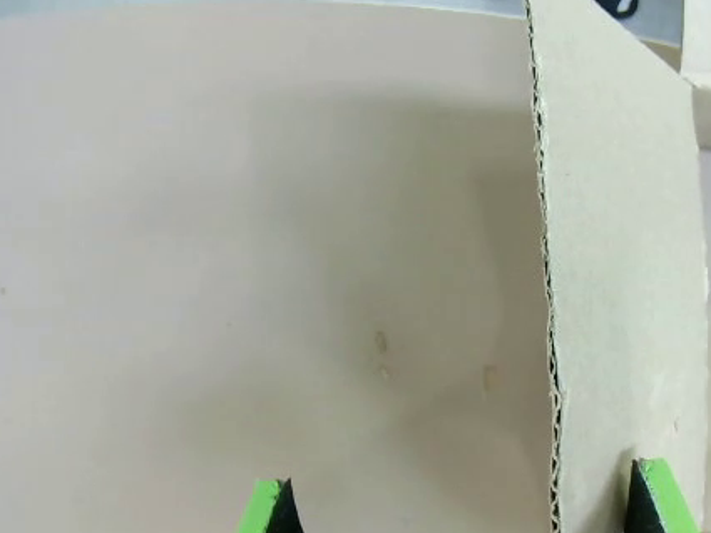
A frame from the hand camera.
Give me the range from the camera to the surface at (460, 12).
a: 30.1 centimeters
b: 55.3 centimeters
a: 30.1 centimeters
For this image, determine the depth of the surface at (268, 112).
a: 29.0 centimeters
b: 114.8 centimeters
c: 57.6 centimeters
a: 29.0 centimeters
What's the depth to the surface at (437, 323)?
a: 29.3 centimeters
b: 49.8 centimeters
a: 29.3 centimeters
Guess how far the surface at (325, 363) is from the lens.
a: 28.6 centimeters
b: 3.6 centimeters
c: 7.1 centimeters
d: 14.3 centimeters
a: 28.6 centimeters
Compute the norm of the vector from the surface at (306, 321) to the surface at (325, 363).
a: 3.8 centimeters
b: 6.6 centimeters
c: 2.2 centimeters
c: 2.2 centimeters
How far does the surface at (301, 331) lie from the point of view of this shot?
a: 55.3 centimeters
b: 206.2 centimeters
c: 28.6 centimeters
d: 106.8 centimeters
c: 28.6 centimeters
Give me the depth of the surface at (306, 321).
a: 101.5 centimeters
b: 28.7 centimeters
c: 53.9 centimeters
b: 28.7 centimeters
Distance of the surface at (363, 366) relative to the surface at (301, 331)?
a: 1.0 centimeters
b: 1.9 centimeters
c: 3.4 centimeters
c: 3.4 centimeters
